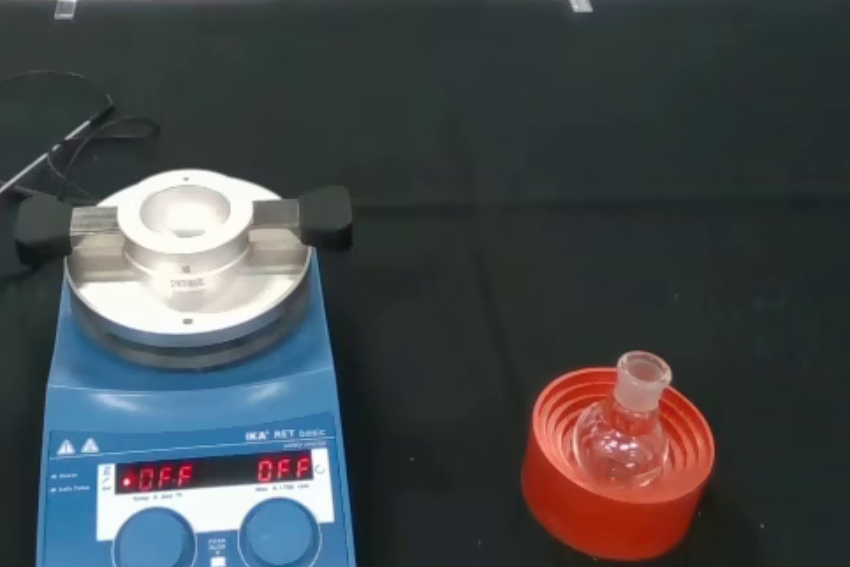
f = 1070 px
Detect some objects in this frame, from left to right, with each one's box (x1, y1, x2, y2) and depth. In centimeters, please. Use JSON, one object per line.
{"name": "red plastic flask stand", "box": [521, 368, 714, 560], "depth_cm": 56.0}
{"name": "clear glass flask", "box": [572, 352, 672, 488], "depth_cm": 56.9}

